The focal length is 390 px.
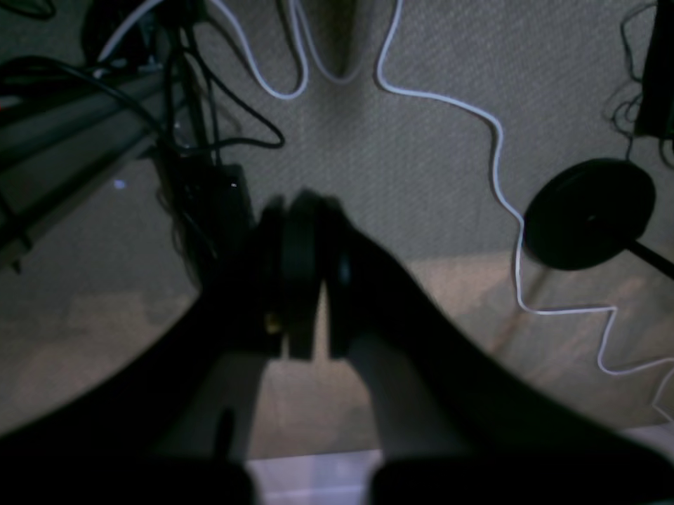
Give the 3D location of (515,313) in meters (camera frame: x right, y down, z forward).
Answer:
(0.355, 0.123, 0.787)

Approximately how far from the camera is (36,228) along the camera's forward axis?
0.188 meters

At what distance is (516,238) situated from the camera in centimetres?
68.0

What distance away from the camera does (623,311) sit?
32.68 inches

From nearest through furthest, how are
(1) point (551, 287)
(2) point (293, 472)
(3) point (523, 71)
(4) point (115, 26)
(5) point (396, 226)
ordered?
(4) point (115, 26) → (3) point (523, 71) → (5) point (396, 226) → (1) point (551, 287) → (2) point (293, 472)

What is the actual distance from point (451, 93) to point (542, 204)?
0.806 ft

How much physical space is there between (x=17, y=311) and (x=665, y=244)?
1.164m

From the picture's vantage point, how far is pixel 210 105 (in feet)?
1.629

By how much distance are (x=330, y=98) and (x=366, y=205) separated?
172mm

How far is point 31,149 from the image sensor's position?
0.194m

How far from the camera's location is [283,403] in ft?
2.668

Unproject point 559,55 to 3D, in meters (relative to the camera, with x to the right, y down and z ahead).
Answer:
(0.294, -0.261, 0.524)

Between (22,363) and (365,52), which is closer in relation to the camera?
(365,52)

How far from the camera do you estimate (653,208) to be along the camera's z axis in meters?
0.657

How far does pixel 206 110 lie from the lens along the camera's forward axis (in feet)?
1.635

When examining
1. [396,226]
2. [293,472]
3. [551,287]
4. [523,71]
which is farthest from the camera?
[293,472]

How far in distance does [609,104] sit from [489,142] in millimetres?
172

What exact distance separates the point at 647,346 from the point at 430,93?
808 mm

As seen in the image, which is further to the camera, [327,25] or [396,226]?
[396,226]

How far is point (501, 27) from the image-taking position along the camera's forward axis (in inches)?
19.56

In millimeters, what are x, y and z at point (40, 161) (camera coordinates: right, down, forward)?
(-161, -49, 199)

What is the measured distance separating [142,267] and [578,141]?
0.713m

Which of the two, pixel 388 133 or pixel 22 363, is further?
pixel 22 363
